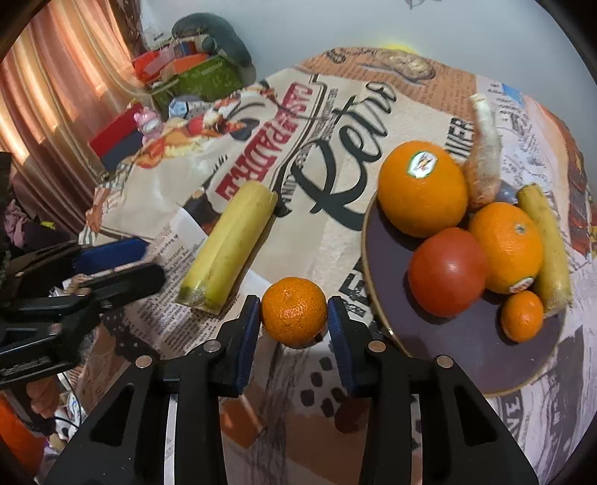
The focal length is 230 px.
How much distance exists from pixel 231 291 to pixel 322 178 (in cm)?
12.4

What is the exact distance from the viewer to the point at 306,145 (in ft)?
0.762

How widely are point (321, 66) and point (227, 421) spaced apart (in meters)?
0.492

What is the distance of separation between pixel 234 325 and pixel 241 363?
21mm

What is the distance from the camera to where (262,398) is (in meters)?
0.113

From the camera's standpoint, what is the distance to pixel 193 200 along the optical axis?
0.190 meters

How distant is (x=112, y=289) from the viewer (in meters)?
0.086

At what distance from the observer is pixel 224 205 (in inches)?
8.05

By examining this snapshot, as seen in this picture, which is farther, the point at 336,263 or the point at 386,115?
the point at 386,115

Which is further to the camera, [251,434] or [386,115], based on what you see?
[386,115]

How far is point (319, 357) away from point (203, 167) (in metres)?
0.218

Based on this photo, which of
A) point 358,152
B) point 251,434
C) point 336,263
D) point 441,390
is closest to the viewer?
point 441,390

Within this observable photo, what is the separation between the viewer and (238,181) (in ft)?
0.716

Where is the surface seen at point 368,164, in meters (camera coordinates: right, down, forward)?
(0.074, -0.080, 0.205)

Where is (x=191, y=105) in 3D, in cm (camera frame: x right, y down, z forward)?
(-26.8, -38.0, 49.0)

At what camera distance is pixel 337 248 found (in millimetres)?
162

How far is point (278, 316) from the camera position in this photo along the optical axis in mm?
109

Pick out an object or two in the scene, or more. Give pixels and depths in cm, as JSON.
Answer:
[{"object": "small mandarin", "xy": [294, 312], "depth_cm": 10.9}, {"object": "dark plate", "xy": [388, 243], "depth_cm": 14.6}, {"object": "pink toy", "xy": [147, 119], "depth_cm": 61.7}, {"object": "green bag", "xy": [203, 80], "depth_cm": 100.8}, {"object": "tomato", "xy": [446, 271], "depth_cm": 9.6}]
